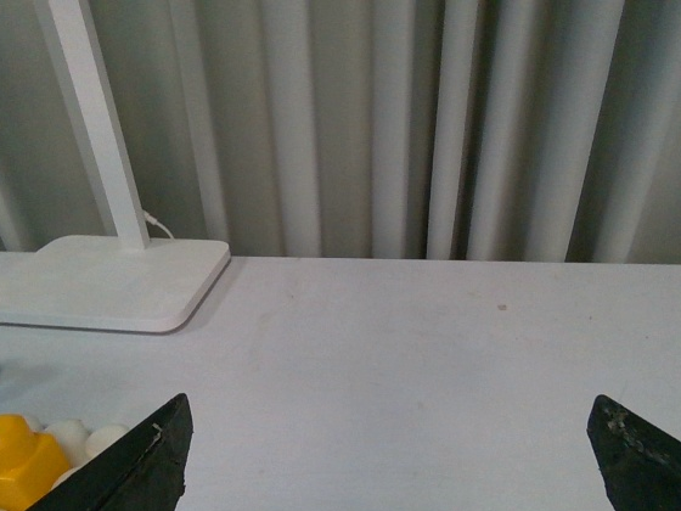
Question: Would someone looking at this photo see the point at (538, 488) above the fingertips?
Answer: no

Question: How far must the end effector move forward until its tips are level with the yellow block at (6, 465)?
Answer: ~8.0 cm

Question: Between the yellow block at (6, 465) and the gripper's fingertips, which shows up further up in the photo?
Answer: the gripper's fingertips

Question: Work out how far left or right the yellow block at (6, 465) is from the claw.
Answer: 16.6 cm to the left

